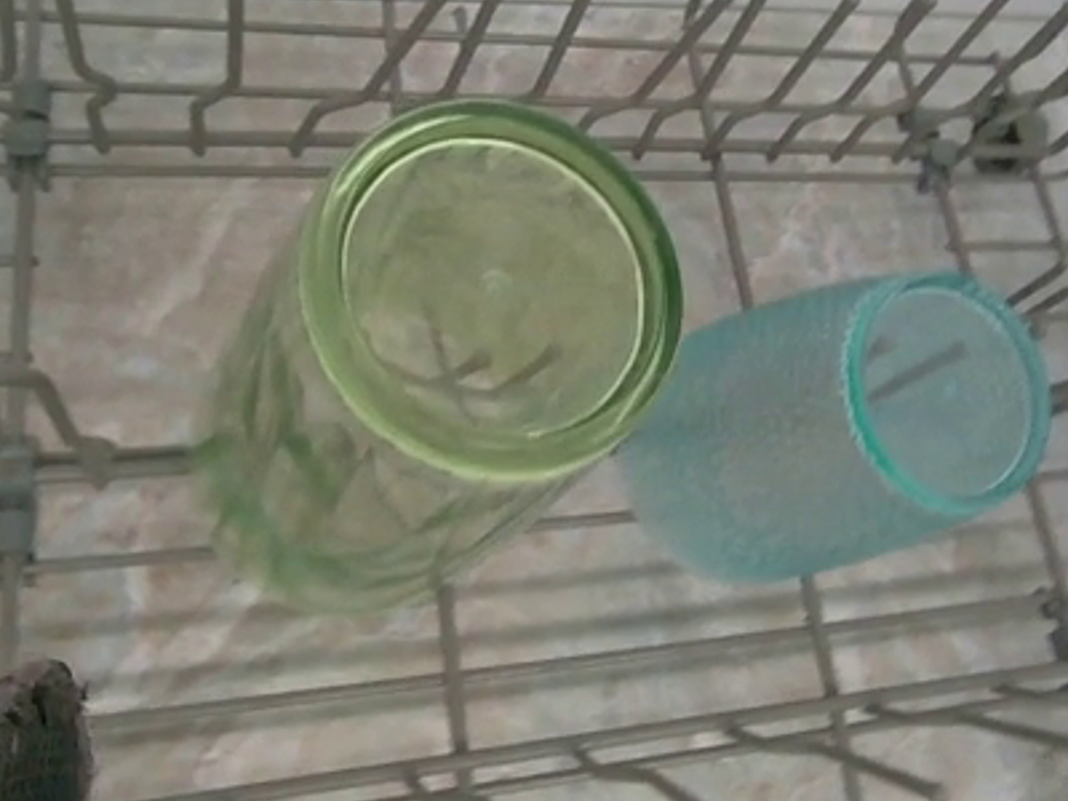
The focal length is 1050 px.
Q1. Compute the real length of the teal cup at [845, 433].
A1. It's about 11.1cm long.

Q2. Which is closest to the camera between the green cup at [444, 353] and the dish rack?
A2. Pretty sure it's the green cup.

Q3. Could you tell me whether the teal cup at [845, 433] would fit into a gap 3cm wide?
A3. no

Q4. Distance, the green cup at [444, 353] to the dish rack at [25, 126]?
A4. Straight line: 20.9cm.

